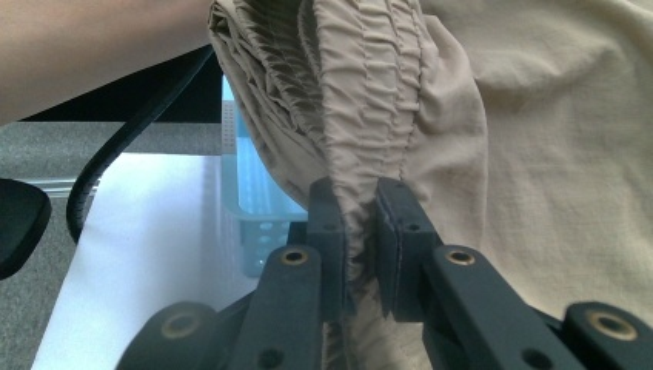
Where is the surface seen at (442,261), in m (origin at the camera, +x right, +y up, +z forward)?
(0.024, -0.016, 0.068)

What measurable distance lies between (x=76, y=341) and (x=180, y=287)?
0.229 feet

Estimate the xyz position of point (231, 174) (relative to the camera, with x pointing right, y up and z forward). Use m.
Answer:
(-0.067, 0.007, 0.238)

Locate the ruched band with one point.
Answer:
[373,100]

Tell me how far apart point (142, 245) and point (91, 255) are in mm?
36

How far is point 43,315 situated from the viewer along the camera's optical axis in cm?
83.1

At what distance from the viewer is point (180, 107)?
119.4 cm

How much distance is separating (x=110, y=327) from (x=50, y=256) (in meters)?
0.961

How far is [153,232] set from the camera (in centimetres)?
29.0

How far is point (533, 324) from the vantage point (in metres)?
0.051

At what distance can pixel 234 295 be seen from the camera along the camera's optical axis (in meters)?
0.263

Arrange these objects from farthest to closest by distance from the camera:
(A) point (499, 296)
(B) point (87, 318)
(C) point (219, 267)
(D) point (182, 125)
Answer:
1. (D) point (182, 125)
2. (C) point (219, 267)
3. (B) point (87, 318)
4. (A) point (499, 296)

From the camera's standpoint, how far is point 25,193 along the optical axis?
264 millimetres

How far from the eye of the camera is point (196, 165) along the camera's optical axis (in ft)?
1.169

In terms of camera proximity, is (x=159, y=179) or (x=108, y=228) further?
(x=159, y=179)

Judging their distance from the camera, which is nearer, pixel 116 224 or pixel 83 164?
pixel 116 224

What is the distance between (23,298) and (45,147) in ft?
2.060

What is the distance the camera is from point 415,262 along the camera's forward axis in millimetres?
75
